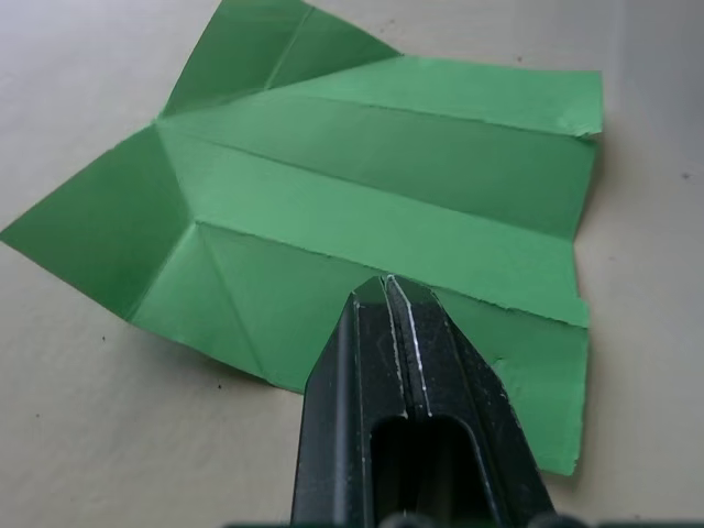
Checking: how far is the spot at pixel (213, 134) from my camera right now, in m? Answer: 0.139
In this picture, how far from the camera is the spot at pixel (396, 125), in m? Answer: 0.135
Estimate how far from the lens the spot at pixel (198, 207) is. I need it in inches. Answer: 4.9
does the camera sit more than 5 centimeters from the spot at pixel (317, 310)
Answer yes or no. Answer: yes
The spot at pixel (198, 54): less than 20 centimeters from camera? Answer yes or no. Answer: yes
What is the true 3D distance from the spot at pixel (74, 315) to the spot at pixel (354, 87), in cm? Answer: 10.8
